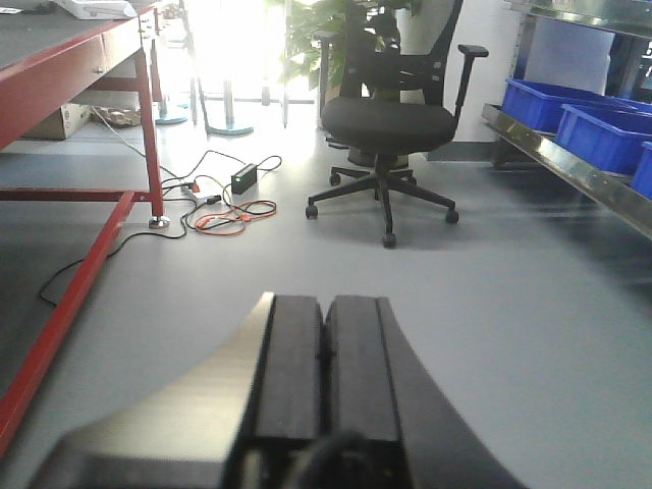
Q: I'd like the distance from the camera to the point at (589, 241). Give it in m. Use a full sentence.
A: From where the picture was taken, the point at (589, 241) is about 2.06 m away.
Q: Depth of the point at (458, 215) from the viewer (m)? Use a full sentence.
A: Along the camera's viewing axis, the point at (458, 215) is 2.21 m out.
Q: How much more distant from the viewpoint is the point at (161, 278) than the point at (427, 439) (m)? Use a full sentence.
A: From the camera, the point at (161, 278) is more distant than the point at (427, 439) by 1.60 m.
Q: Need depth of the point at (181, 418) from the camera. Give it in m. Use a full sentence.
A: The point at (181, 418) has a depth from the camera of 0.07 m.
Q: At what distance from the camera does the point at (284, 291) appear (m)? Use a full sentence.
A: The z-distance from the camera to the point at (284, 291) is 1.64 m.
Q: What's the z-distance of the point at (579, 38) from the camera (m)? Use a full sentence.
A: Measured from the camera, the point at (579, 38) is 2.61 m away.
